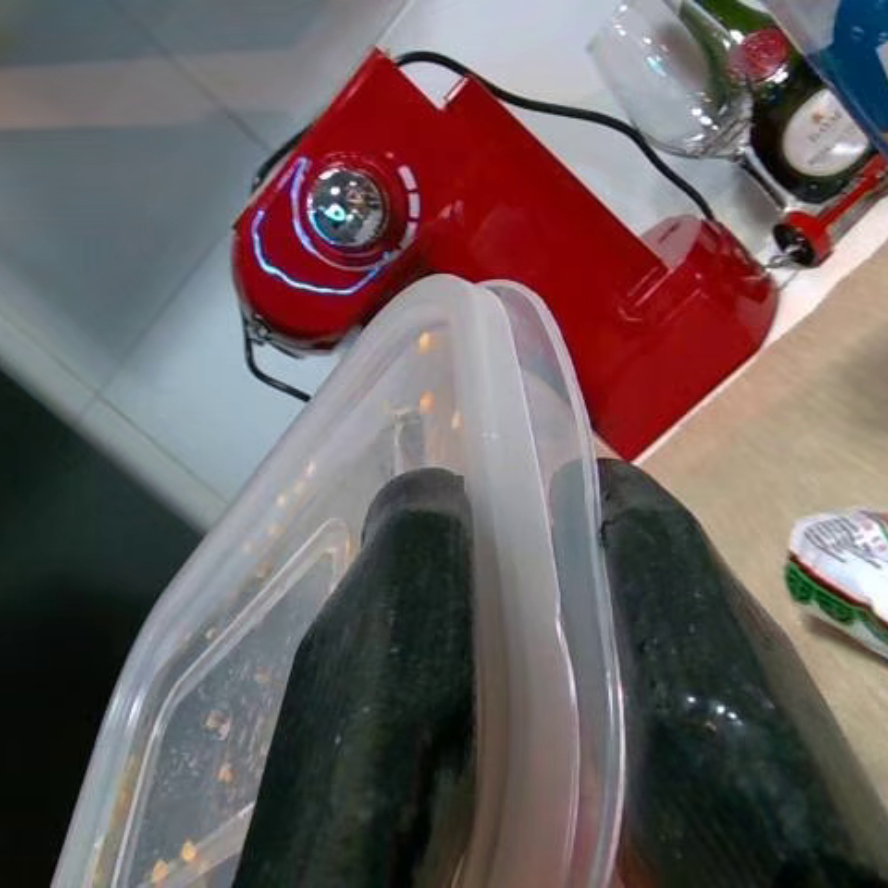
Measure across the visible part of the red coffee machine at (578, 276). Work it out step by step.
Physical size ≈ 30.8 cm
Edges: (267, 180), (765, 335)
Apparent size = √((765 - 267)² + (335 - 180)²) = 522 px
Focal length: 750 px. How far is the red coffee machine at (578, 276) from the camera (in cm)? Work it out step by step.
Distance from the camera = focal length × physical size / apparent size = 750 × 30.8 / 522 = 44.3 cm
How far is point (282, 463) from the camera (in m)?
0.186
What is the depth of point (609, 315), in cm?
44.1
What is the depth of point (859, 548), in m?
0.201
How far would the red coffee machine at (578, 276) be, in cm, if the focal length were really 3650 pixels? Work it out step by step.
Distance from the camera = focal length × physical size / apparent size = 3650 × 30.8 / 522 = 215.4 cm
